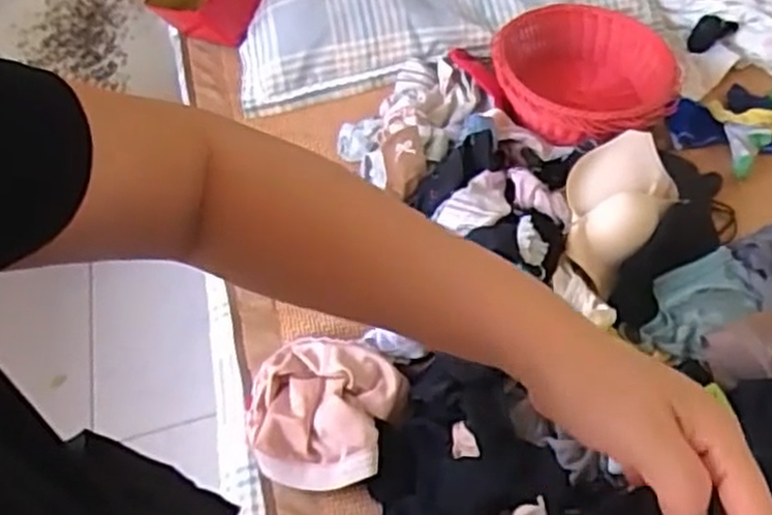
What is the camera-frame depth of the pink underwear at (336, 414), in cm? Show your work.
Edges: (249, 397), (404, 397)
True size parallel to the image plane ≈ 17.5 cm
Apparent size = 404 - 249 = 155 px
Focal length ≈ 760 px
Distance from the camera = focal length * true size / apparent size = 760 * 17.5 / 155 = 85.8 cm
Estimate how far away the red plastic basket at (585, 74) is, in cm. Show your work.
Edges: (493, 71), (680, 71)
True size parallel to the image plane ≈ 29.1 cm
Apparent size = 680 - 493 = 187 px
Distance from the camera = focal length * true size / apparent size = 760 * 29.1 / 187 = 118.3 cm
